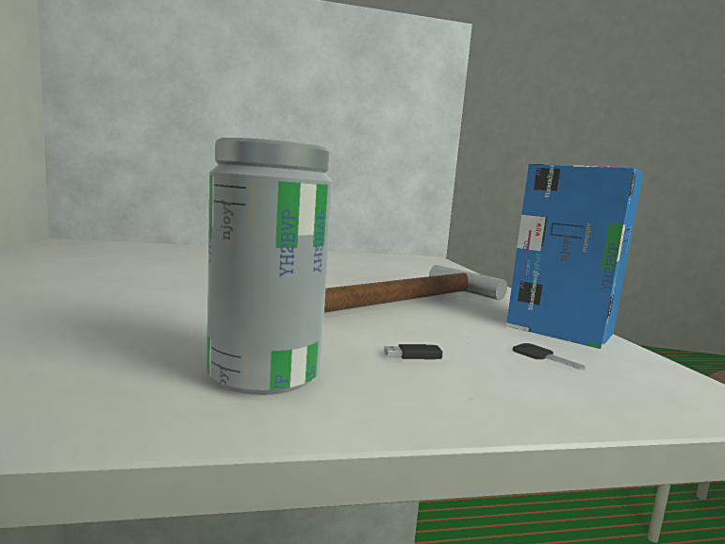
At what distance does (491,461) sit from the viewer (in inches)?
9.82

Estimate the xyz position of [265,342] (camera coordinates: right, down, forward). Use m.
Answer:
(-0.058, 0.042, 0.276)

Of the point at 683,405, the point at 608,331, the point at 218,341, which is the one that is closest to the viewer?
the point at 218,341

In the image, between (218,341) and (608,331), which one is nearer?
(218,341)

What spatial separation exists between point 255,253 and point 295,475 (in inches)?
4.72

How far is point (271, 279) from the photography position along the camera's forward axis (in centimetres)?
27.0

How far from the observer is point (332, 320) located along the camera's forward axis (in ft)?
1.50

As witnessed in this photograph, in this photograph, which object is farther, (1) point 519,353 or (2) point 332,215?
(2) point 332,215

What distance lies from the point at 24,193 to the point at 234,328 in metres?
0.65

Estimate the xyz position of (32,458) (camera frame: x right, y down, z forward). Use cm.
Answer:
(-14.8, 8.4, 20.9)

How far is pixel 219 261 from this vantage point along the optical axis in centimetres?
27.5

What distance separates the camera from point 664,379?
36.9 centimetres

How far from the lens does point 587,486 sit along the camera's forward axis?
0.27m

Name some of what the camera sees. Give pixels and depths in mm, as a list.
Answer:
- key [543, 354]: 395 mm
- USB stick [415, 351]: 367 mm
- box [573, 251]: 437 mm
- hammer [414, 288]: 552 mm

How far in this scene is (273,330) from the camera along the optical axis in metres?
0.28

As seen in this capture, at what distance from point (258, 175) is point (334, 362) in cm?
15.6

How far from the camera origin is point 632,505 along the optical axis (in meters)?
1.55

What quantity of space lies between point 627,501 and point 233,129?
1684 millimetres
